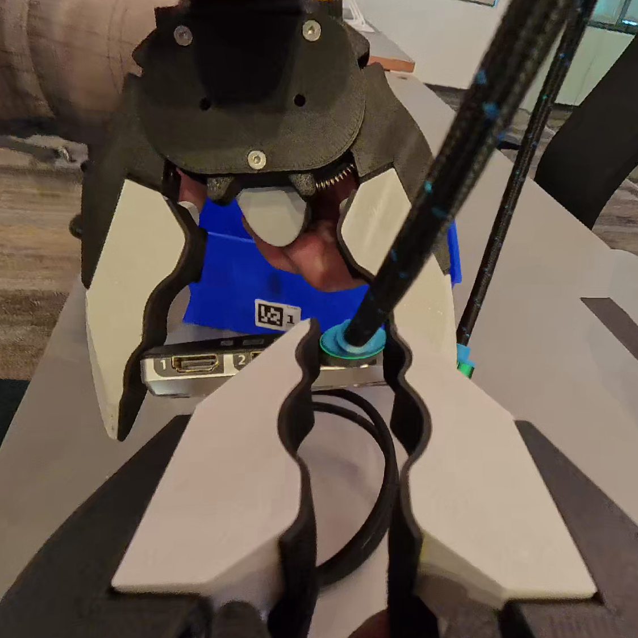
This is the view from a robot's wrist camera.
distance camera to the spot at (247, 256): 372 mm.
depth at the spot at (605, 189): 999 mm.
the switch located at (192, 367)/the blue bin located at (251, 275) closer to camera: The switch.
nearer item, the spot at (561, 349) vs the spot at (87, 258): The spot at (87, 258).
